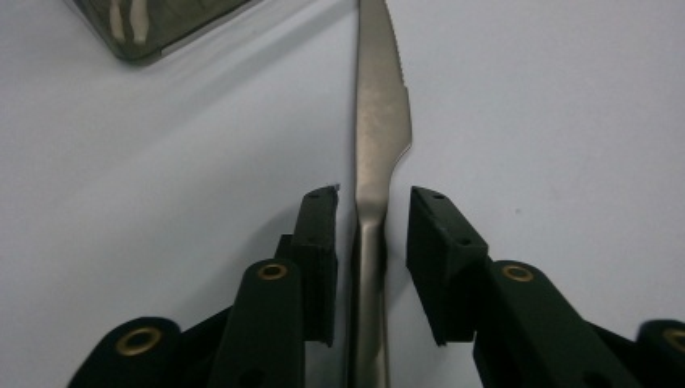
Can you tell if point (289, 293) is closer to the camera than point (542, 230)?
yes

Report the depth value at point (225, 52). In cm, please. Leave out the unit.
14.2

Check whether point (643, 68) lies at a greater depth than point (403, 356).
yes

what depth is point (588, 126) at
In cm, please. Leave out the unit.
13.7

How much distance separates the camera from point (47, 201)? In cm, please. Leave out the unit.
11.6

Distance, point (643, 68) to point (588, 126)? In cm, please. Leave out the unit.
4.3

